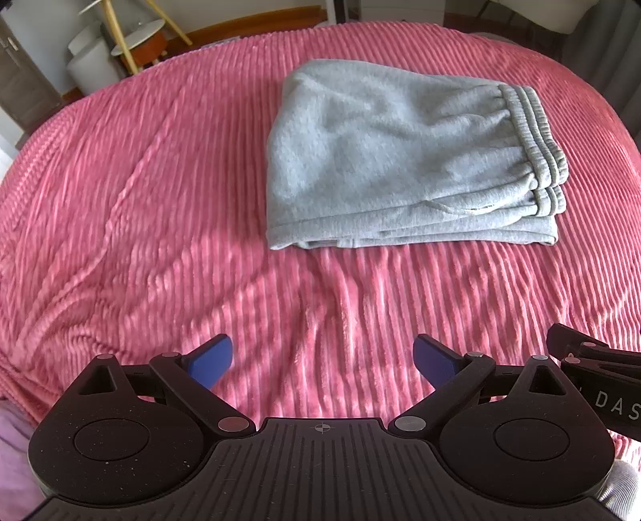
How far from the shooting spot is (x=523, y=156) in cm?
24.6

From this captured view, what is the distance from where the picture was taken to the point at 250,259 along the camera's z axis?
0.32 metres

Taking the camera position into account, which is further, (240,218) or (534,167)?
(240,218)

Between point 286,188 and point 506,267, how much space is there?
24.1cm

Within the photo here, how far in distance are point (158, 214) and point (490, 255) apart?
405 millimetres

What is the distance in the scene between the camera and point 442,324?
26.8 cm

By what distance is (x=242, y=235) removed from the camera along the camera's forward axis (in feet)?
1.08

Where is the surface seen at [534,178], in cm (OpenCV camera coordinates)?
(21.5, -8.9, 24.0)

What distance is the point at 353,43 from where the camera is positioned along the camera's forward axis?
416mm

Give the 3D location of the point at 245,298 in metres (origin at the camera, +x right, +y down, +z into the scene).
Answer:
(-0.081, 0.034, 0.304)

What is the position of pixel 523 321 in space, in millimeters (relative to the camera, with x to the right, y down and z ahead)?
(201, 56, 249)

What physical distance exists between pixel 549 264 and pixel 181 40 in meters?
2.31

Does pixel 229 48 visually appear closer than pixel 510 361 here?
No

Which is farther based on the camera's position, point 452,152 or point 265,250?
point 265,250

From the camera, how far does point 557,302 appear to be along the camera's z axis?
0.25 m

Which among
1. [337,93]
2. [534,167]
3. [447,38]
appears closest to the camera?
[534,167]

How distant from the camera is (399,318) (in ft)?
0.92

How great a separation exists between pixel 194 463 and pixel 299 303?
0.839 feet

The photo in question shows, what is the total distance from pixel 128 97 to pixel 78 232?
312 millimetres

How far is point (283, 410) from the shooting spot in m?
0.26

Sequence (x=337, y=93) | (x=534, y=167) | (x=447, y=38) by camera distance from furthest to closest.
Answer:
1. (x=447, y=38)
2. (x=337, y=93)
3. (x=534, y=167)

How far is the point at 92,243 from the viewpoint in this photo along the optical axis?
1.216ft

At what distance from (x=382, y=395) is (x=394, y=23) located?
24.19 inches
